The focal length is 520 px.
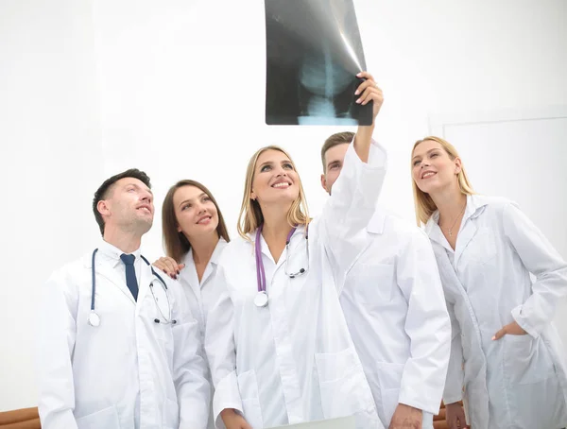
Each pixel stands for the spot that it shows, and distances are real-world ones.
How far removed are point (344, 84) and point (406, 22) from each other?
214 centimetres

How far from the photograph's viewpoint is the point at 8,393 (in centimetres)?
212

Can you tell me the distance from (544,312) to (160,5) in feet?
8.71

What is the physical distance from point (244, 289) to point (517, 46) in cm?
242

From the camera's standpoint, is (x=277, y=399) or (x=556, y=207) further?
(x=556, y=207)

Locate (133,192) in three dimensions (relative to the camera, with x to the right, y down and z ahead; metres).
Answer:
(-0.56, -0.08, 1.96)

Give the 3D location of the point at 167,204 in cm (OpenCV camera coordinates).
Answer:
(-47, -4, 213)

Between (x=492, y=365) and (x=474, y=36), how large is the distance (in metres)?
2.06

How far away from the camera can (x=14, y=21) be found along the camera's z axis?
2.35 m

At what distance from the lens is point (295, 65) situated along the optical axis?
3.87 feet

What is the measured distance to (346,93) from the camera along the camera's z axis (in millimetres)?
1229

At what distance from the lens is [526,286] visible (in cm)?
186

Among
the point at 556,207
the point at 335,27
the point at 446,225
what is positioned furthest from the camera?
the point at 556,207

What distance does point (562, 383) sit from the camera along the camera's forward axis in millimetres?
1781

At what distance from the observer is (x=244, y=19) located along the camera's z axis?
314 centimetres

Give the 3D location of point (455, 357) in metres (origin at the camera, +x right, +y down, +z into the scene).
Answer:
(0.62, 0.52, 1.90)

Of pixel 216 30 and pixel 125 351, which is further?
pixel 216 30

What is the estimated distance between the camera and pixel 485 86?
306 cm

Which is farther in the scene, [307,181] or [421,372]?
[307,181]

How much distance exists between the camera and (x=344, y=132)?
6.04 ft

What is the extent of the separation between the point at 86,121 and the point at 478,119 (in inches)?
87.8

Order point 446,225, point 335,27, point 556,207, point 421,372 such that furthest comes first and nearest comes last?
point 556,207
point 446,225
point 421,372
point 335,27

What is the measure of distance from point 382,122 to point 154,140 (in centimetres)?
132
